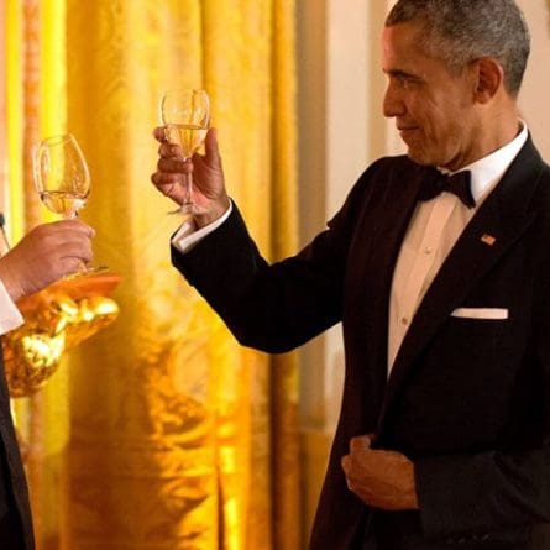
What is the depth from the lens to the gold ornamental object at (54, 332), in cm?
309.6
